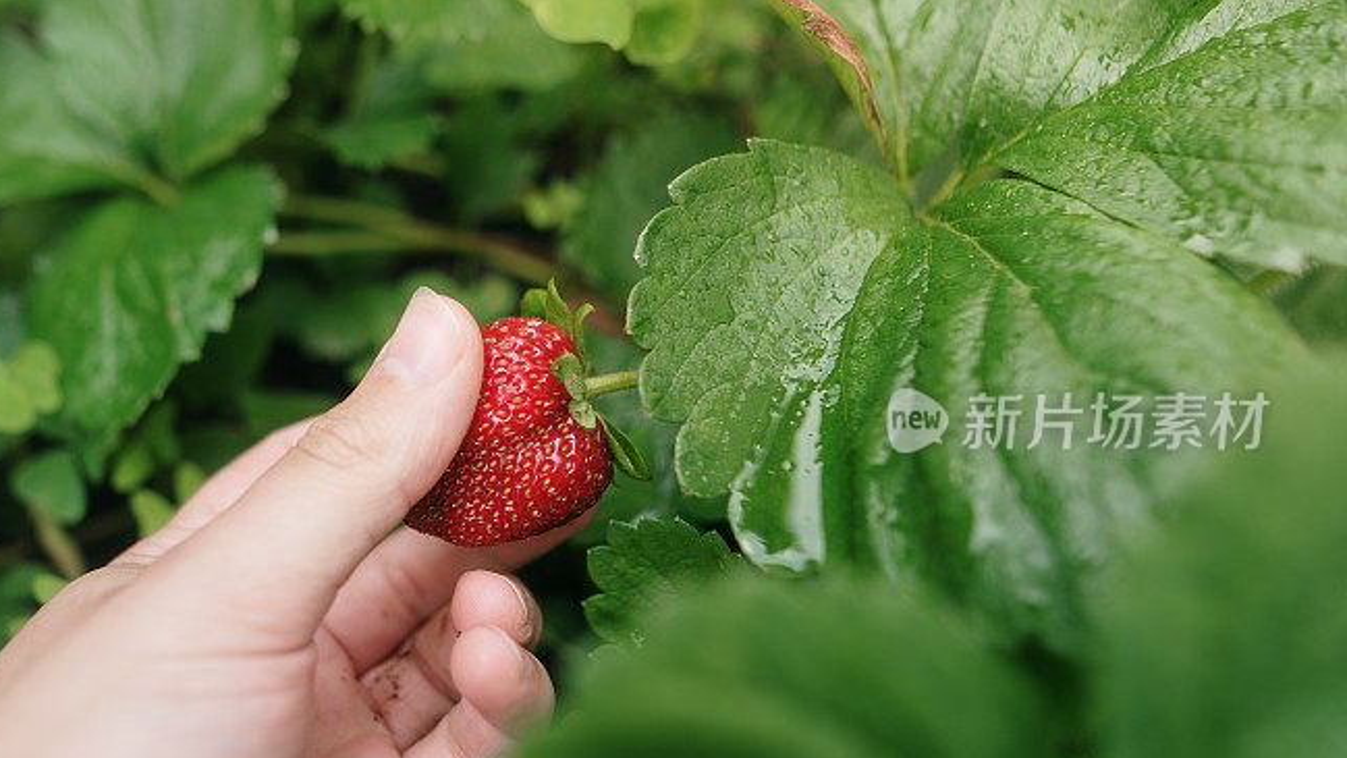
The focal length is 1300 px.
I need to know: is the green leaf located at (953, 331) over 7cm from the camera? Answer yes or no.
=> Yes.
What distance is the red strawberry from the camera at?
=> Around 17.9cm.
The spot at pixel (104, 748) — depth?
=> Around 15.6cm.
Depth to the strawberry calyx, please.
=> Around 17.8cm.
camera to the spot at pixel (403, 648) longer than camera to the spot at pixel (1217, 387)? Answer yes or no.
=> Yes.
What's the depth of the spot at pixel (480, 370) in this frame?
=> Around 17.5cm.
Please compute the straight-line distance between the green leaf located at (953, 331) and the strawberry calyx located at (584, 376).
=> Around 4.8cm.
